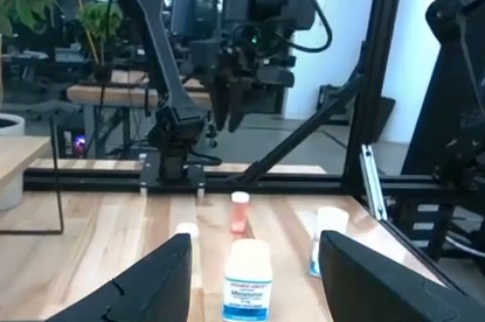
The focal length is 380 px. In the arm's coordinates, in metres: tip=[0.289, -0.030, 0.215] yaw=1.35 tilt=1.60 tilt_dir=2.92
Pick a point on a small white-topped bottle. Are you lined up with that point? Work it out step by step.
Small white-topped bottle: at (248, 272)
Spot straight below the gripper: below the picture
Gap right in the picture ≈ 0.028 m
Gap up in the picture ≈ 0.236 m
Picture right, in the arm's axes = (cos(yaw), sin(yaw)) = (cos(1.35), sin(1.35)) = (0.219, 0.976)
Picture up, in the arm's axes = (-sin(yaw), cos(yaw)) = (-0.976, 0.219)
Move = gap right × picture right + gap up × picture up = 0.028 × (0.219, 0.976) + 0.236 × (-0.976, 0.219) = (-0.224, 0.079) m
New position = tip + move = (0.289, -0.030) + (-0.224, 0.079) = (0.065, 0.049) m
Distance to move = √((-0.224)² + 0.079²) = 0.238 m
Lined up (within 0.02 m)? 0.238 ≥ 0.02, so no
